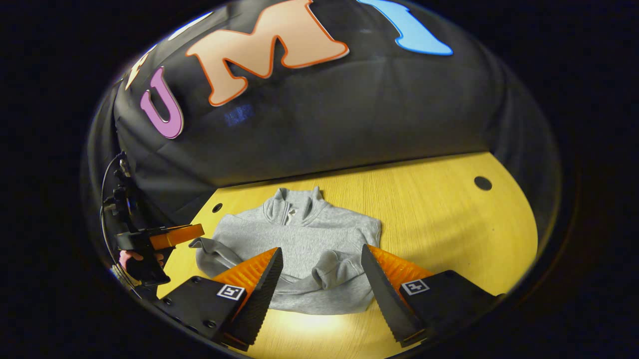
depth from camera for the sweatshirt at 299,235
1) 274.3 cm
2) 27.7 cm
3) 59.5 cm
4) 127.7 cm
2) 27.7 cm

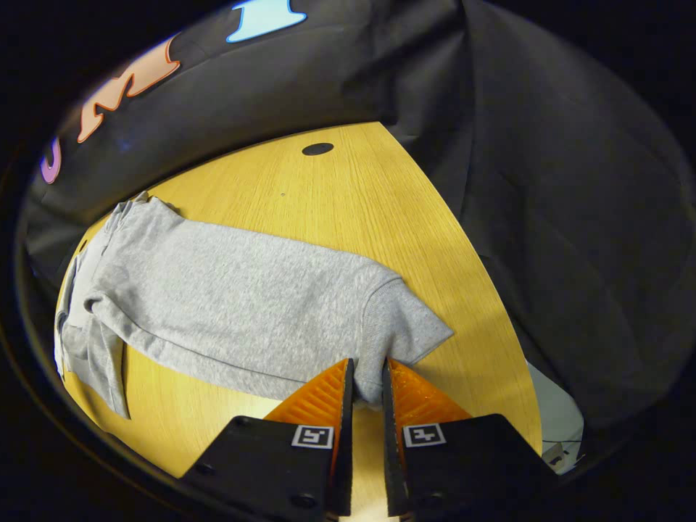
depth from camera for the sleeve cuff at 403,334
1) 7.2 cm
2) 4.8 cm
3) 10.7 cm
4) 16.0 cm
4) 16.0 cm

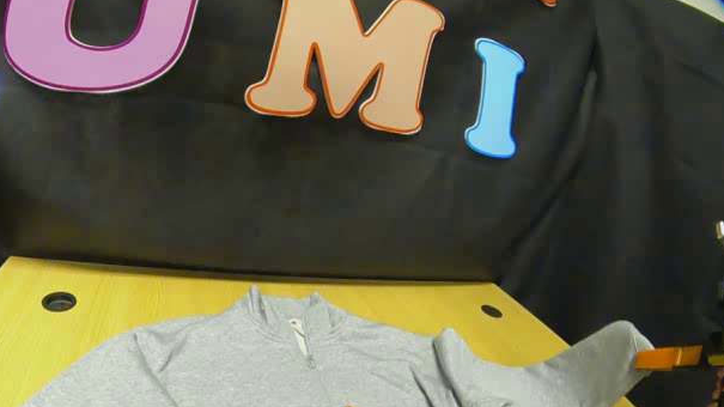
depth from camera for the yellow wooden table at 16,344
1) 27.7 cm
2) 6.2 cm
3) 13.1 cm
1) 27.7 cm

